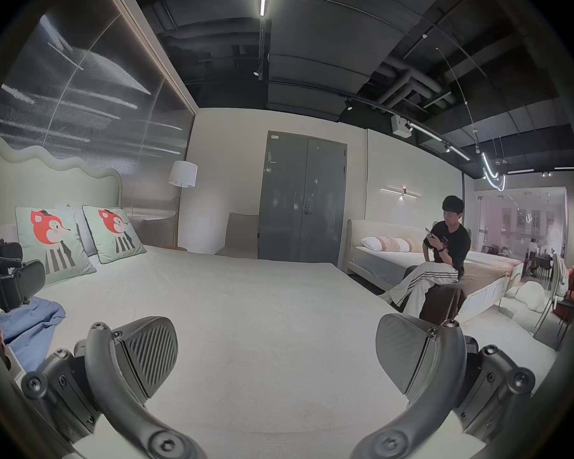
For the spot at pixel (267, 241) versus the spot at pixel (357, 369), the deeper object is the spot at pixel (267, 241).
The spot at pixel (282, 199) lies at roughly 10ft from the camera.
Of the two, the spot at pixel (399, 93) and the spot at pixel (301, 265), the farther is the spot at pixel (399, 93).
The camera sees the spot at pixel (387, 227) at a depth of 10ft.
The photo places the spot at pixel (400, 127) at a depth of 10ft.
